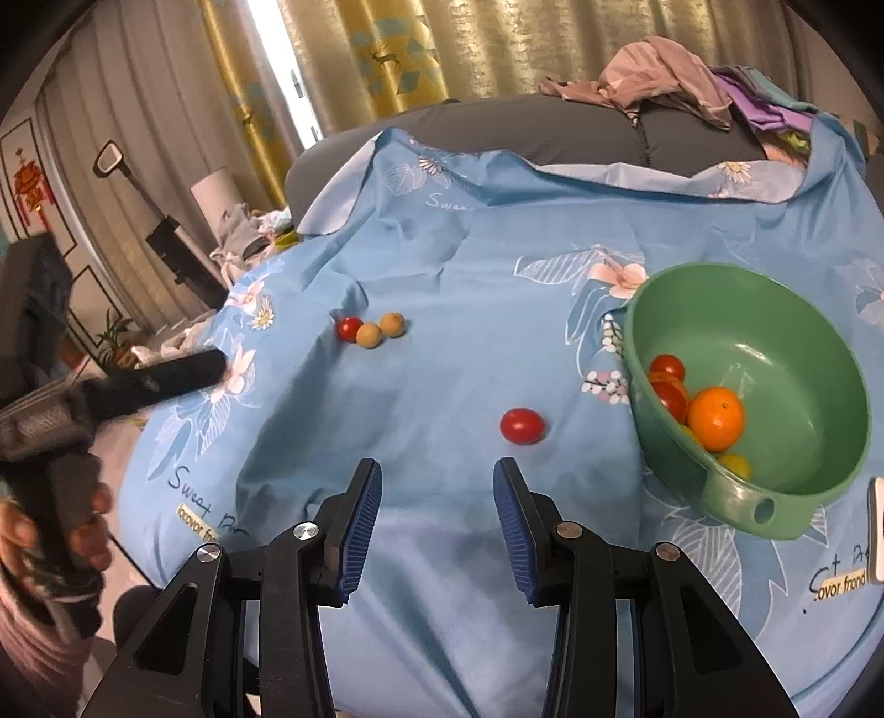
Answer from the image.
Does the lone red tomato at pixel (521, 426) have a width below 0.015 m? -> no
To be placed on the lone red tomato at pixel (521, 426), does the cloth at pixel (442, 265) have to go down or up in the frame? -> down
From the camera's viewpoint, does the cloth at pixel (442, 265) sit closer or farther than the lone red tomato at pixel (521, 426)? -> farther
